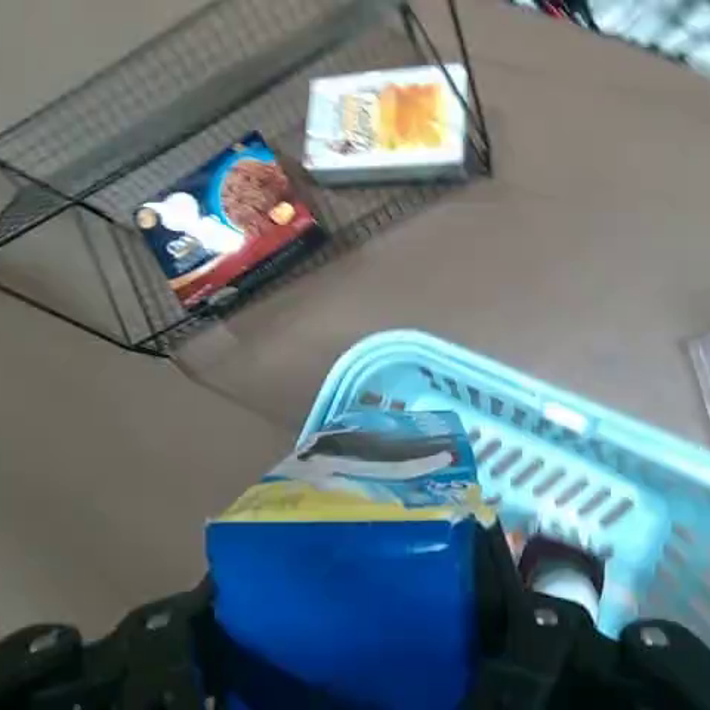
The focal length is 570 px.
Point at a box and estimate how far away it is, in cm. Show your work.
Position in the image: (379, 126)
Edge pixels: (306, 128), (464, 120)
Apparent span = sqrt((464 - 306)**2 + (128 - 120)**2) = 158 px
Physical span ~ 16.0 cm
Distance = focal length * physical span / apparent span = 570 * 16.0 / 158 = 57.7 cm
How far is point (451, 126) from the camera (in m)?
0.539
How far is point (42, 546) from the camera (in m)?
0.623
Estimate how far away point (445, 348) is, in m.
0.387
